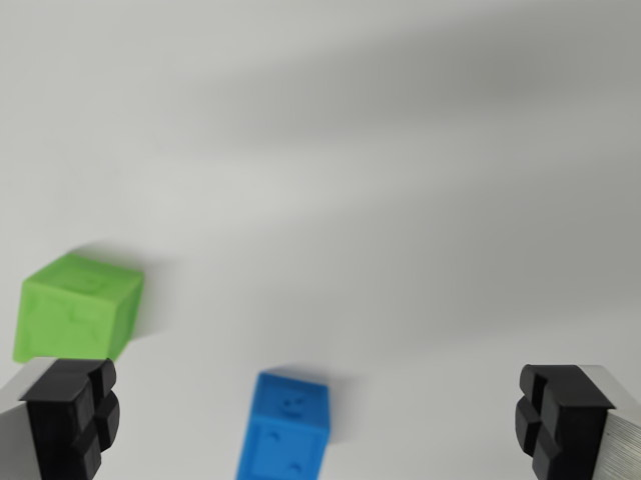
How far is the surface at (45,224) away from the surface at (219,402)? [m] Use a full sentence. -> The real-world distance between the surface at (45,224) and the surface at (219,402) is approximately 0.173 metres.
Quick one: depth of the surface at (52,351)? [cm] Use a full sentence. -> The distance from the camera to the surface at (52,351) is 30.7 centimetres.
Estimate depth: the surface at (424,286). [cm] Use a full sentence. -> The surface at (424,286) lies at roughly 35.4 centimetres from the camera.
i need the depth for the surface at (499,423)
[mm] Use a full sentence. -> From the viewpoint of this photo, the surface at (499,423) is 384 millimetres away.
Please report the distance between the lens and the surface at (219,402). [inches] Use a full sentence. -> The surface at (219,402) has a depth from the camera of 14.8 inches.
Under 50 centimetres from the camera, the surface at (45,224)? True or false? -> true
